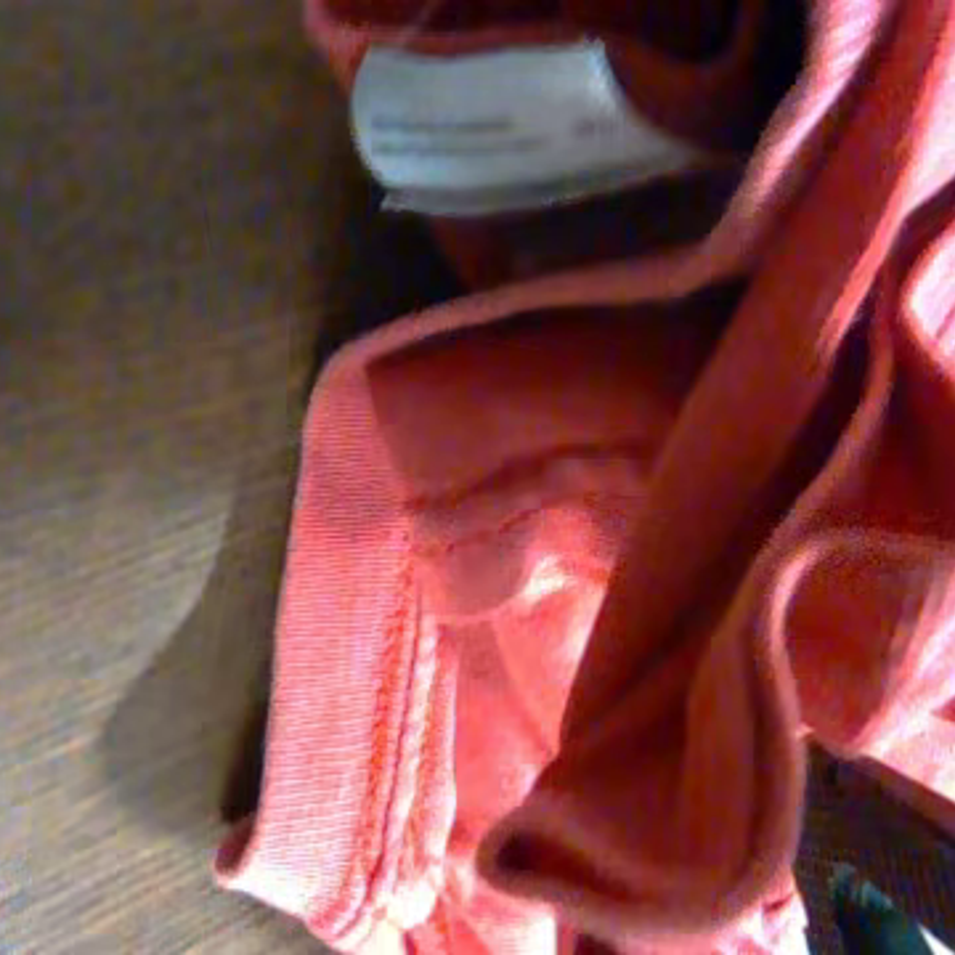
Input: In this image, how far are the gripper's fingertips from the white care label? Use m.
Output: 0.068
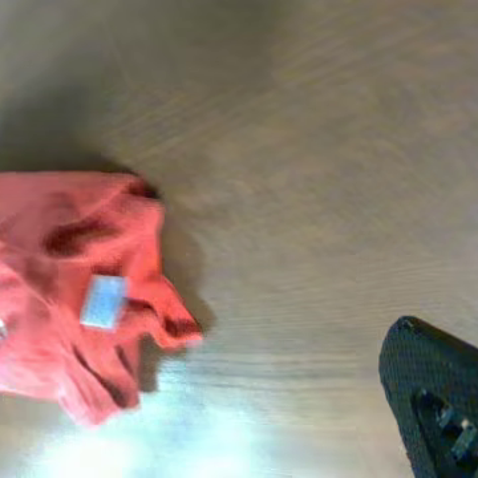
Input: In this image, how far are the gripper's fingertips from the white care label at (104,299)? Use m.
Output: 0.200
